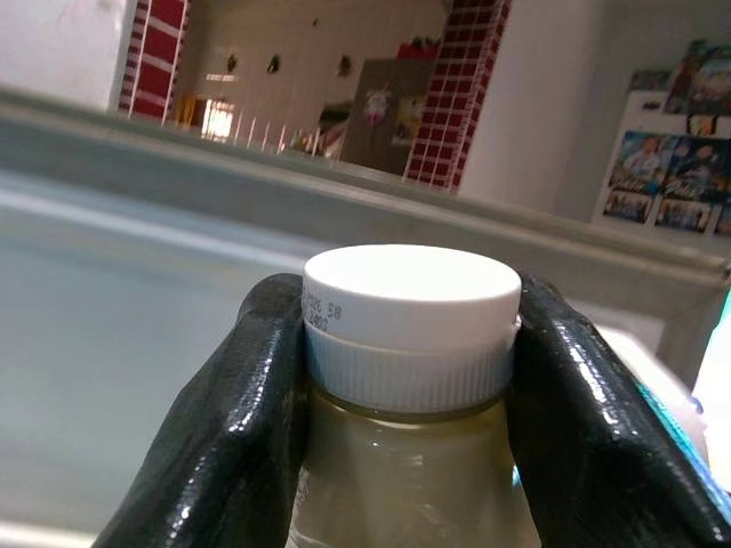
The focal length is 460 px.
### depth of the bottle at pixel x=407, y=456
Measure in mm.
roughly 69 mm

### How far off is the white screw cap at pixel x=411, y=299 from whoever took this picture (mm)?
roughly 63 mm

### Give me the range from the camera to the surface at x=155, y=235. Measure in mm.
roughly 184 mm

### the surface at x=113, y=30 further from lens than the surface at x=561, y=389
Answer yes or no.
yes

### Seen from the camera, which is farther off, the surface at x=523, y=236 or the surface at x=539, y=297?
the surface at x=523, y=236

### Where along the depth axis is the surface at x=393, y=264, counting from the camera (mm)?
roughly 77 mm

